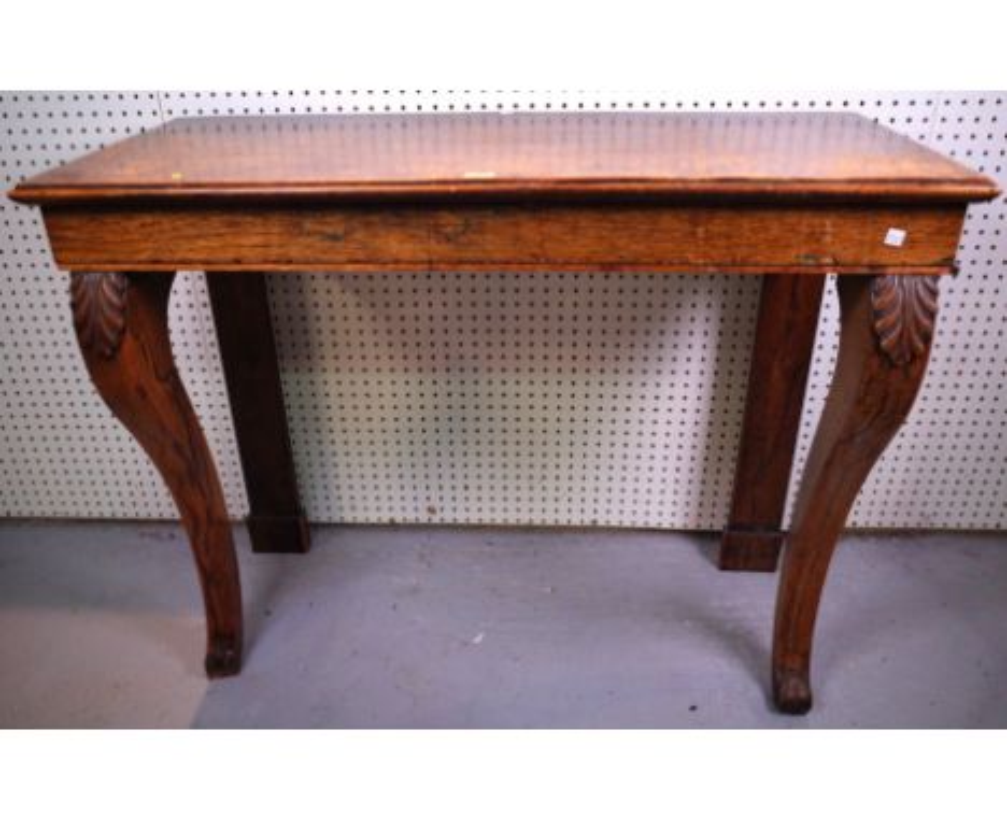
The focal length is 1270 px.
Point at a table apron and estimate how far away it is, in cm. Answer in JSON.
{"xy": [504, 235], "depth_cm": 144.8}
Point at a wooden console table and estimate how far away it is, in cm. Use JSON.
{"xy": [519, 227], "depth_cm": 144.3}
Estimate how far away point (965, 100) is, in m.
1.811
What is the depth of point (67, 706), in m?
1.846
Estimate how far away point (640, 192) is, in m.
1.407
